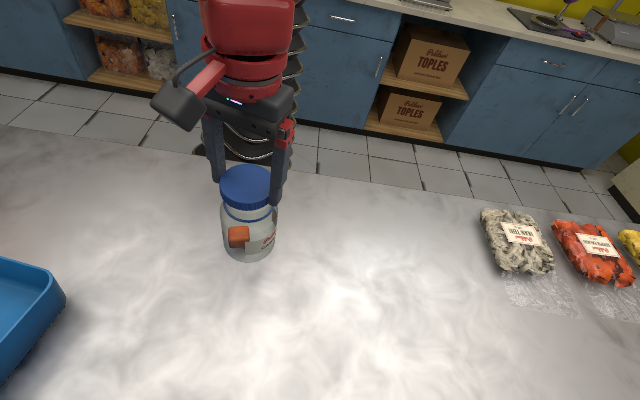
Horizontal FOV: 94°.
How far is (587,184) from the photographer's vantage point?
7.412 feet

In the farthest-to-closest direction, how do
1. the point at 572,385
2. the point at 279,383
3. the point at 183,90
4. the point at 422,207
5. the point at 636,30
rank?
the point at 636,30, the point at 422,207, the point at 572,385, the point at 279,383, the point at 183,90

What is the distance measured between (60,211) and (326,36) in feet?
4.984

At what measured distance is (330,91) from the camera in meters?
1.846

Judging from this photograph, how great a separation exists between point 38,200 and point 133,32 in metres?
1.632

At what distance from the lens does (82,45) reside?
1787 millimetres

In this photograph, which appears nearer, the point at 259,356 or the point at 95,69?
the point at 259,356

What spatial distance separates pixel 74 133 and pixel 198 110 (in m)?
2.002

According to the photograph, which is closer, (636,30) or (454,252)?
(454,252)

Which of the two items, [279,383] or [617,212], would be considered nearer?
[279,383]

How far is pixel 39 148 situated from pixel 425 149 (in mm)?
2105

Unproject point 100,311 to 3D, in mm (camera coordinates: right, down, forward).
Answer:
(-281, 143, 381)

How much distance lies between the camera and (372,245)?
0.520 m

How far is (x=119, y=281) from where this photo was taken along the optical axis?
409mm

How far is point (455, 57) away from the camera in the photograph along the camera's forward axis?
174.8cm

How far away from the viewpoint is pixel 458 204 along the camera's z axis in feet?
2.050

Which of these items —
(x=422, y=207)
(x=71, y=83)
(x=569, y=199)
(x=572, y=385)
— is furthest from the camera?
(x=569, y=199)

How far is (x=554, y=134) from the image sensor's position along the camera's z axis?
2.015 metres

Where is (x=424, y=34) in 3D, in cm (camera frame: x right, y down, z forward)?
(61.7, -97.7, 175.9)

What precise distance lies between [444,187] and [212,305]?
1.831 metres

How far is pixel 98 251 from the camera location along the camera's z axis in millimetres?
430

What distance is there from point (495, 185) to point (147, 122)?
2.326 meters

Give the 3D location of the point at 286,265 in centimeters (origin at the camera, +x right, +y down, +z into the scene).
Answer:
(-5.3, 10.3, 46.7)
